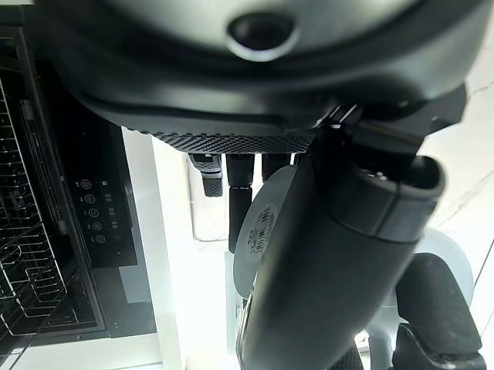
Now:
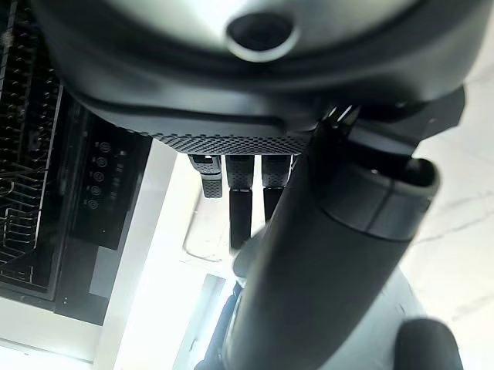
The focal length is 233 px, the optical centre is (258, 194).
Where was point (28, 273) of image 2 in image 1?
[72, 314]
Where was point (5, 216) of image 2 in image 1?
[27, 278]
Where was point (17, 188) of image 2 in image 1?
[24, 248]
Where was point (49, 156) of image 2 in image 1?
[38, 210]
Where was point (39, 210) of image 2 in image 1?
[54, 259]
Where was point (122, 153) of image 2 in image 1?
[104, 183]
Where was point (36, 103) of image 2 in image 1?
[1, 165]
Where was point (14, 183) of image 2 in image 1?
[19, 245]
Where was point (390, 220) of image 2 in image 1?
on the gripper
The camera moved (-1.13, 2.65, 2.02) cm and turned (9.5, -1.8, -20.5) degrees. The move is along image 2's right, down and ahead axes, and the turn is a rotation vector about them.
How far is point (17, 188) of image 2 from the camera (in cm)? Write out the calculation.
Same point in image 1: (24, 248)
Lens distortion: small
With the camera's turn undone = (24, 248) rotated by (-9.5, 1.8, 20.5) degrees = (23, 202)
Disparity in y = 202 - 188 = 14 px
Pixels from centre = 202 - 194 = 8 px
Depth = (focal length * move down - pixels from centre * move ahead) / disparity = (233 * 2.65 - 8 * 2.02) / 14 = (617.45 - 16.16) / 14 = 601.29 / 14 = 42.9 cm
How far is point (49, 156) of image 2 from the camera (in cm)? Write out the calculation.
Same point in image 1: (38, 210)
Lens distortion: small
With the camera's turn undone = (38, 210) rotated by (-9.5, 1.8, 20.5) degrees = (53, 172)
Disparity in y = 172 - 156 = 16 px
Pixels from centre = 172 - 194 = -22 px
Depth = (focal length * move down - pixels from centre * move ahead) / disparity = (233 * 2.65 - (-22) * 2.02) / 16 = (617.45 - (-44.44)) / 16 = 661.89 / 16 = 41.4 cm
